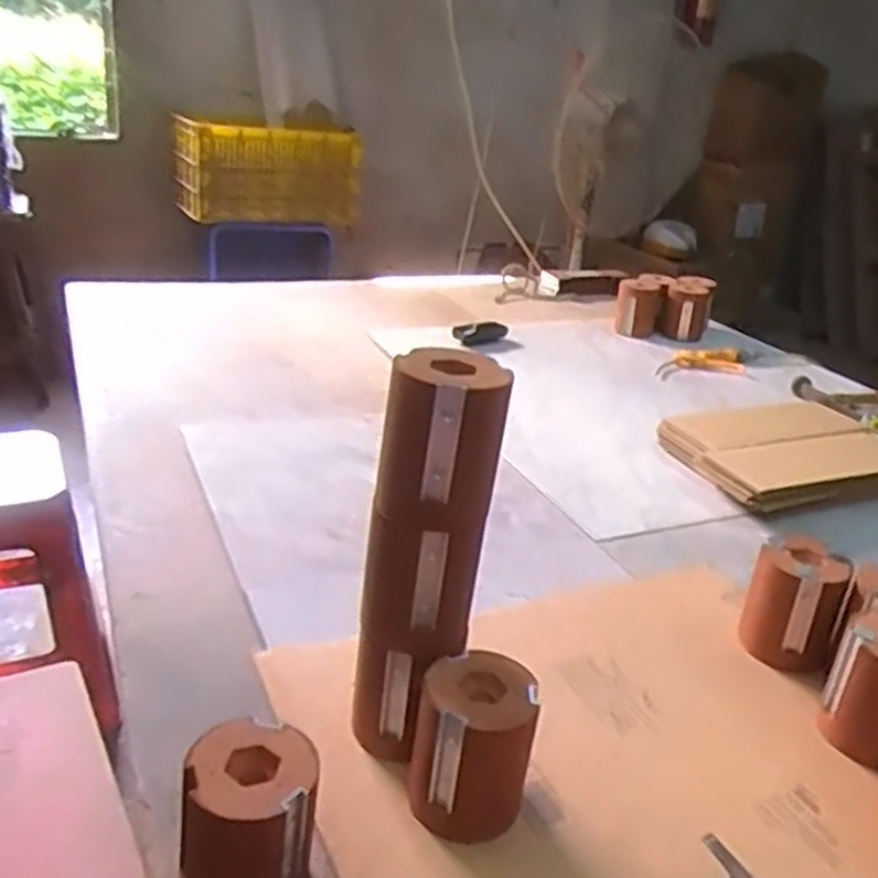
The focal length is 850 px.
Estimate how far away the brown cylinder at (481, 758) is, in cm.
58.5
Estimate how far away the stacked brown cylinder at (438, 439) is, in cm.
56.4
